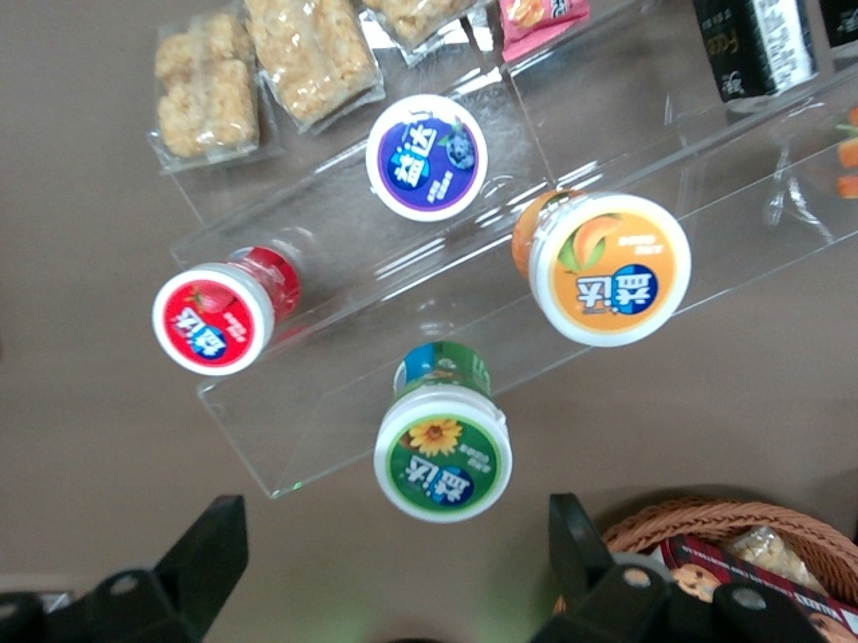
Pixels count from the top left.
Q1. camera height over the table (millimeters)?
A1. 411 mm.

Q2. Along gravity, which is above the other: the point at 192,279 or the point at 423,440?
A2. The point at 423,440.

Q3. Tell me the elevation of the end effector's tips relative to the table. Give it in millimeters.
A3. 277 mm.

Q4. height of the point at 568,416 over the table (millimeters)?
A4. 0 mm.

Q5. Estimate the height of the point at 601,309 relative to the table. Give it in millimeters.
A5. 232 mm.

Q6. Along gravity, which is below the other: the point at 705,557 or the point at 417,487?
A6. The point at 705,557.

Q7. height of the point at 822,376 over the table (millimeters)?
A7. 0 mm.

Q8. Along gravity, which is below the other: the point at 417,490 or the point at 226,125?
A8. The point at 226,125.

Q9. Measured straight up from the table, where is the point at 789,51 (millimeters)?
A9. 142 mm.

